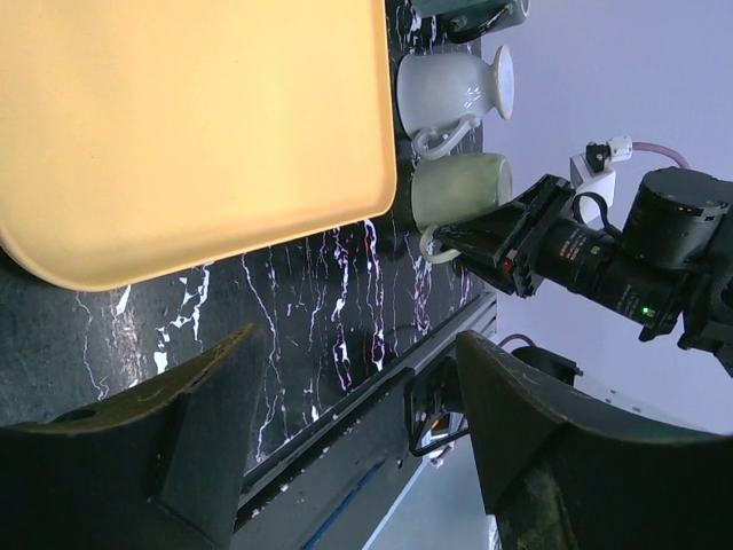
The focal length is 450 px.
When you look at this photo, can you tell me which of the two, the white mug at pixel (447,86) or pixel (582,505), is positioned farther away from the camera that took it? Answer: The white mug at pixel (447,86) is more distant.
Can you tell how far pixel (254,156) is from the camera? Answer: About 262 millimetres.
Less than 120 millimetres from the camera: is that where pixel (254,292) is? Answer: no
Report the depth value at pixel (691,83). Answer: Somewhere near 617 millimetres.
